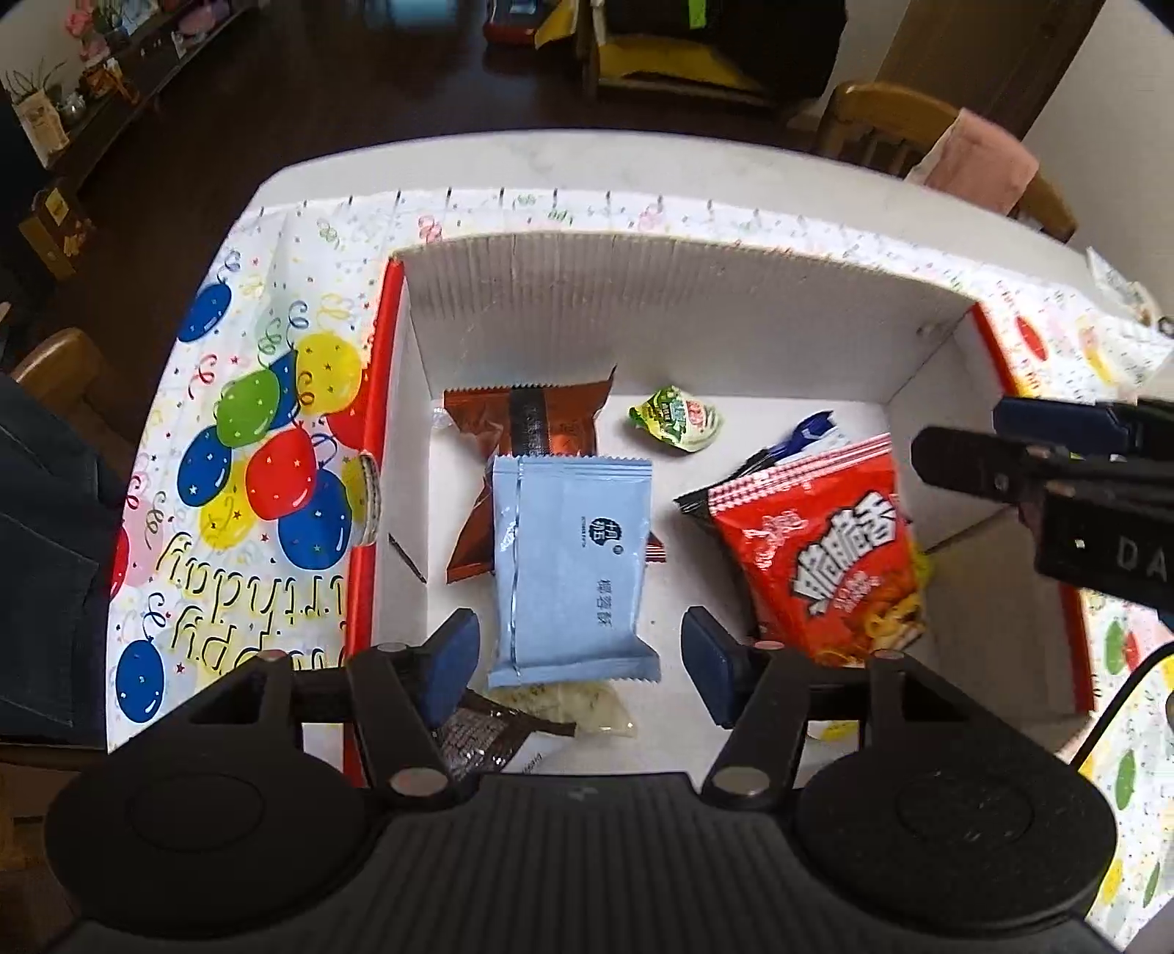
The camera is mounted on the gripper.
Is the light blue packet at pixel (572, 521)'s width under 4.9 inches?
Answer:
yes
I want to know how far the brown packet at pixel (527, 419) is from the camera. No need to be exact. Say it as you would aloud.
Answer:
nine inches
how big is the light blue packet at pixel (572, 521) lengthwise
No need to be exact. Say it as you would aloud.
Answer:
three inches
